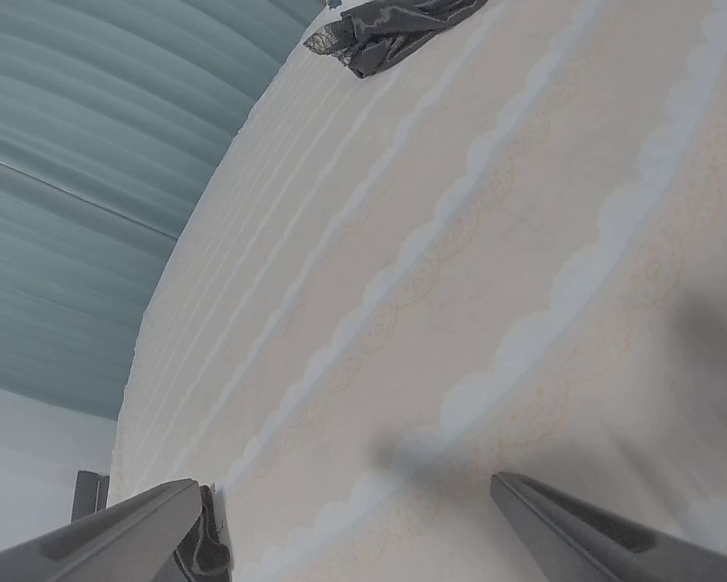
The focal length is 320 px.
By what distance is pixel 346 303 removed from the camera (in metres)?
0.18

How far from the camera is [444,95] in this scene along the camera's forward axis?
0.19 metres

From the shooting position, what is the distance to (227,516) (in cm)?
18.3

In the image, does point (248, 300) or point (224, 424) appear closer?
point (224, 424)

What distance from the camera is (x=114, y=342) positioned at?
1.63 m

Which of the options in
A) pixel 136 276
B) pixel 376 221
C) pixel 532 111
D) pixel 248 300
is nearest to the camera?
pixel 532 111

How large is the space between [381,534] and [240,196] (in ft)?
1.77

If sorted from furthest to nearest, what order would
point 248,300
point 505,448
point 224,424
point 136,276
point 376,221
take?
point 136,276 > point 248,300 > point 224,424 > point 376,221 > point 505,448

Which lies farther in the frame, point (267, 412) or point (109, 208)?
point (109, 208)

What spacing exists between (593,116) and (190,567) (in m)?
0.33

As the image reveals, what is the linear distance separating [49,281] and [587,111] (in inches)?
84.14

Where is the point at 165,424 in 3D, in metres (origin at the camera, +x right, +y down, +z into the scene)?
(-0.281, 0.186, 0.379)

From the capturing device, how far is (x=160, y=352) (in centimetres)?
59.2

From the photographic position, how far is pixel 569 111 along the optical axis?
11.8 centimetres

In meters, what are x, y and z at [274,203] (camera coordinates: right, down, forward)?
(-0.100, -0.100, 0.351)

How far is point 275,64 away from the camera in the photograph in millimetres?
1253

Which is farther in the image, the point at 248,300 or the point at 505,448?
the point at 248,300

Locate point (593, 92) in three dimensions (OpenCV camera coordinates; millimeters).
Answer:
(101, -88, 111)

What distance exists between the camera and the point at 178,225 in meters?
1.47

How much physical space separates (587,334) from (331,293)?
0.14 meters

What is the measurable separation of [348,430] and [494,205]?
12.0cm

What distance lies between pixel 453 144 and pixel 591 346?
0.13 meters

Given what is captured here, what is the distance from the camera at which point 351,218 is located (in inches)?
8.34
